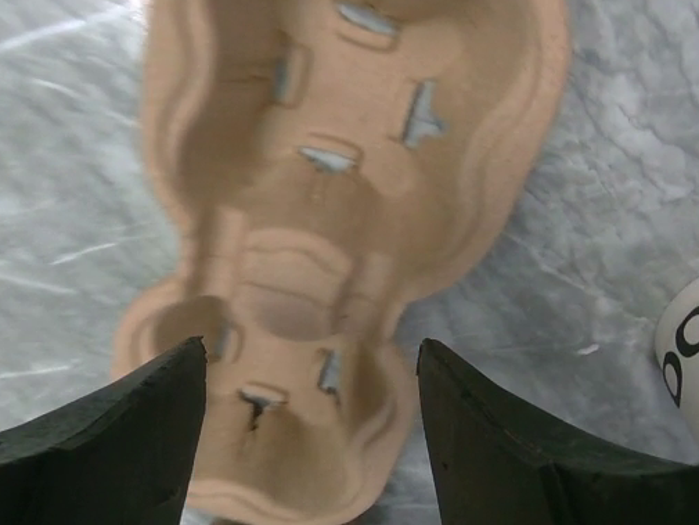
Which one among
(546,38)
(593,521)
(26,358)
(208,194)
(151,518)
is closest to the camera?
(593,521)

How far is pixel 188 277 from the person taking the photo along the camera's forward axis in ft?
0.549

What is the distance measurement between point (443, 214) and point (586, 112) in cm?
6.1

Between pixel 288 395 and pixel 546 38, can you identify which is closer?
pixel 546 38

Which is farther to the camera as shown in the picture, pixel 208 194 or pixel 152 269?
pixel 152 269

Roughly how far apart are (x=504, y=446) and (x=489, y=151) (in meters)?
0.089

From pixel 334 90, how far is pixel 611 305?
0.129 meters

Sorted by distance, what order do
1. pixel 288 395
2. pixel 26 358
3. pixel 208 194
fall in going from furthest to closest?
pixel 26 358 > pixel 288 395 > pixel 208 194

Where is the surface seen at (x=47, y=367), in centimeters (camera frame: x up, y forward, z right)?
(-4.7, 23.8, -13.6)

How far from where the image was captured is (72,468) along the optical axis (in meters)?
0.072

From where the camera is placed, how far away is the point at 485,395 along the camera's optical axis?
0.101 metres

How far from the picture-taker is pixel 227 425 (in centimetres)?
21.5

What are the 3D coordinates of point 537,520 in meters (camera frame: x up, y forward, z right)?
(-0.030, 0.064, 0.022)

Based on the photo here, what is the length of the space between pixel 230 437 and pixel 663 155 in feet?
0.611

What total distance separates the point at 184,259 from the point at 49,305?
0.099 metres

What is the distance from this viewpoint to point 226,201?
16.4cm

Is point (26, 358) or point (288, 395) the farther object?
point (26, 358)

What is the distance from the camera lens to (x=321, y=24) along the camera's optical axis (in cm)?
17.2

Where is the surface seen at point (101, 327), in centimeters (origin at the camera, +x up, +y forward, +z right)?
(-2.8, 22.6, -10.6)

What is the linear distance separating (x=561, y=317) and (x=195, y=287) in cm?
13.6

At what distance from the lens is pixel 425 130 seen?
18.4cm

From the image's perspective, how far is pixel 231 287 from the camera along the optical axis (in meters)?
0.173

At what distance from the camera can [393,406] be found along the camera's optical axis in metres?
0.182
